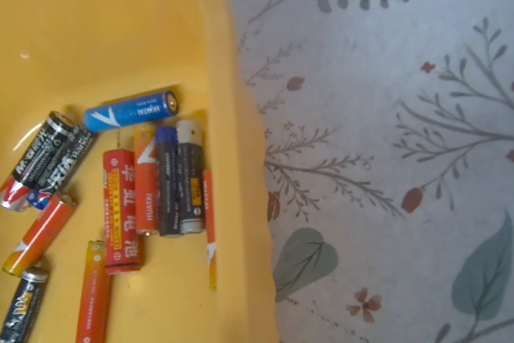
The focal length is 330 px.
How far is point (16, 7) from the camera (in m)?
0.123
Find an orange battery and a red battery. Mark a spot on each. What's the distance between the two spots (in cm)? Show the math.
Orange battery: pixel (47, 226), depth ~ 15.0 cm
Red battery: pixel (122, 250), depth ~ 13.3 cm
Offset in the image plane ~ 4.2 cm
Depth offset = 15.0 - 13.3 = 1.7 cm
Distance = sqrt(offset in the image plane**2 + depth offset**2) = sqrt(4.2**2 + 1.7**2) = 4.5 cm
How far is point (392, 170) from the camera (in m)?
0.118
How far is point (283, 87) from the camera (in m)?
0.134
